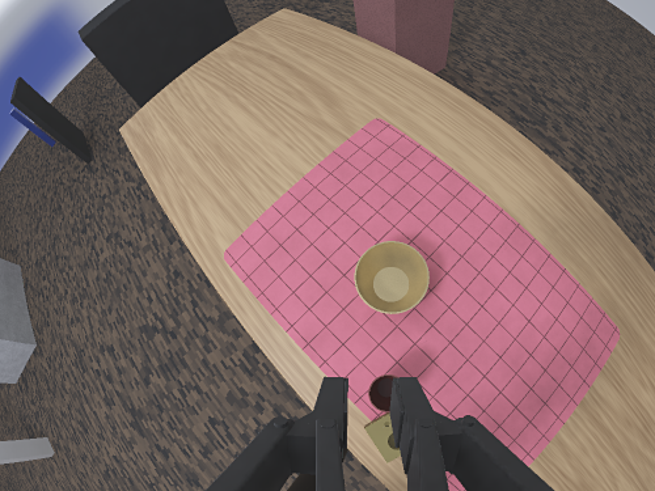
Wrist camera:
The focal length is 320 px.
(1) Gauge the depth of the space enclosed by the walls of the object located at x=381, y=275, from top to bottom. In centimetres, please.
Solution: Roughly 4.9 centimetres
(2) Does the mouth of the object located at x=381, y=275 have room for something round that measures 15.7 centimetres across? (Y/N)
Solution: N
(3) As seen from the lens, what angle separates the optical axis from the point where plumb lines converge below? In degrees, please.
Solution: Roughly 22 deg
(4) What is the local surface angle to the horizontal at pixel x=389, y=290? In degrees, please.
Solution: Roughly 0 deg
